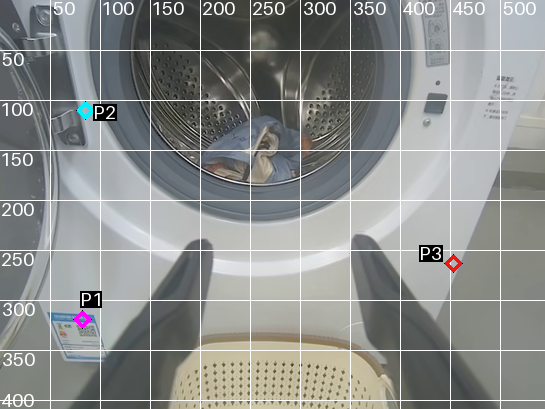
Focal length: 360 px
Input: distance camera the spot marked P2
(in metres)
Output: 0.397 meters
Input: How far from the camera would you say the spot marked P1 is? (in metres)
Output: 0.530 meters
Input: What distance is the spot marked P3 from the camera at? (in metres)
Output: 0.483 meters
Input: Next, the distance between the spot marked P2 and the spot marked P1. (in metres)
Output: 0.311 meters
